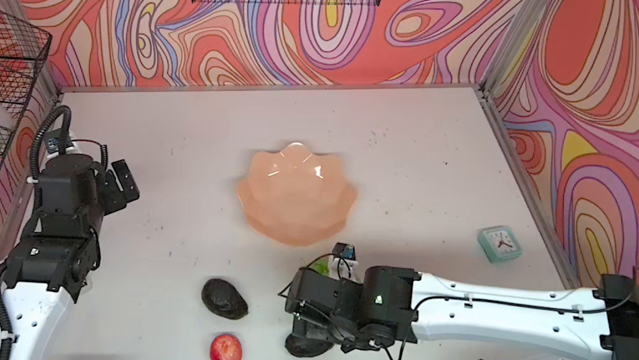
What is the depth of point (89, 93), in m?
1.261
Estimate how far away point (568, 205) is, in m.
0.976
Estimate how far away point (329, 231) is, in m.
0.927
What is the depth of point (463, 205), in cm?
101.2
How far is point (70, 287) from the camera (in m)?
0.509
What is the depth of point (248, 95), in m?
1.268
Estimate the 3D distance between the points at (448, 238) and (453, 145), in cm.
26.9
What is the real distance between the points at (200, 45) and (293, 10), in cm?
25.1
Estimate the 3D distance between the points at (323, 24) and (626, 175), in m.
0.681
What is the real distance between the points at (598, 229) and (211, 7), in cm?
93.5
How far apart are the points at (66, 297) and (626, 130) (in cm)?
95.0
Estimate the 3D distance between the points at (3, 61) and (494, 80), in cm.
124.0
